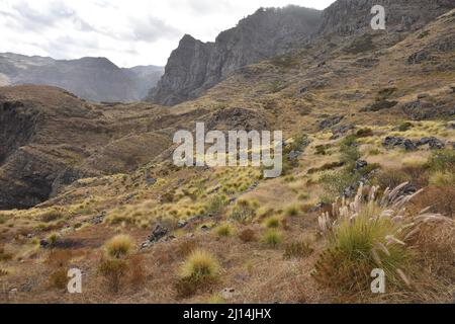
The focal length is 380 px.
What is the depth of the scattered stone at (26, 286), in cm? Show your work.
Edges: (20, 286), (33, 285)
Actual size ≈ 29.9 cm
Size in pixels = sqrt((33 - 20)^2 + (286 - 285)^2) = 13 px
Depth = focal length * actual size / size in pixels = 380 * 29.9 / 13 = 874.0 cm
